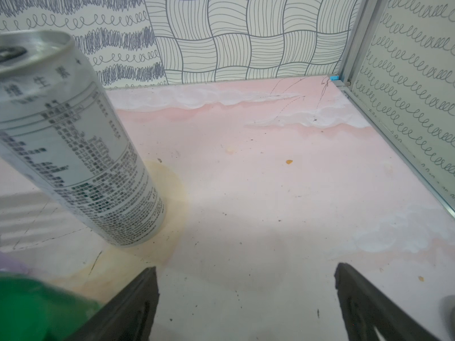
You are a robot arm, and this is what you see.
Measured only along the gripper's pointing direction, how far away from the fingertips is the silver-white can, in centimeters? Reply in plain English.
Roughly 2.1 centimetres ahead of the tips.
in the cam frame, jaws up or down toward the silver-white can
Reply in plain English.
Up from the camera's view.
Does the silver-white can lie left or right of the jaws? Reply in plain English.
Left, no doubt.
